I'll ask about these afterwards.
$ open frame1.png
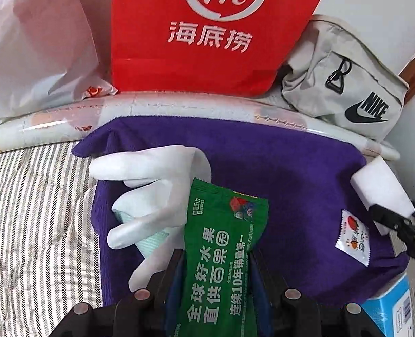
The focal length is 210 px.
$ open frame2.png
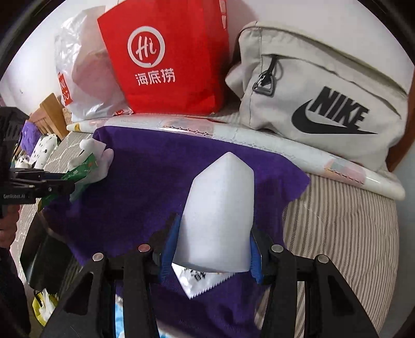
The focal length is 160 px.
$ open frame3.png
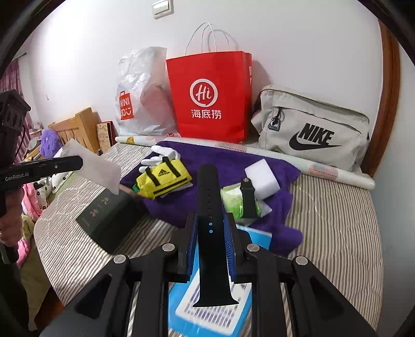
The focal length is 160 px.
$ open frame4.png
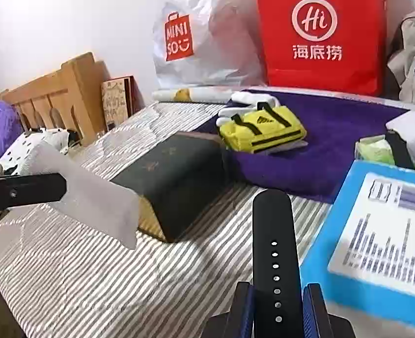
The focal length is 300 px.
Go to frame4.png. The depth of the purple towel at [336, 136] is 40.5 cm.
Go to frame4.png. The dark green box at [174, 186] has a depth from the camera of 30.0 cm.
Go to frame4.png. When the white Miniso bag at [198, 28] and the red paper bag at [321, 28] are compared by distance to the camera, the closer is the red paper bag.
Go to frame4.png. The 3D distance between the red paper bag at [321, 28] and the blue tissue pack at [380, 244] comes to 44.5 cm.
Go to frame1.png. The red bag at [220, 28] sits 19.9 cm from the camera.
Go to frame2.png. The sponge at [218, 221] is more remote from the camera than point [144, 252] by 2.4 cm.
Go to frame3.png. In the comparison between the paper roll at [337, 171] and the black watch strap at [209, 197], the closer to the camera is the black watch strap.
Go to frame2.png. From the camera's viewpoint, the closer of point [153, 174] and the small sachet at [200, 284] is the small sachet at [200, 284].
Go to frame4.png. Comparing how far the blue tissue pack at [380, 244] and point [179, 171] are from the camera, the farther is point [179, 171].
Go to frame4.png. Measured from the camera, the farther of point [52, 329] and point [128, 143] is point [128, 143].
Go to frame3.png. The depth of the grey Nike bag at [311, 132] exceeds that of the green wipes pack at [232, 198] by 5.0 cm.
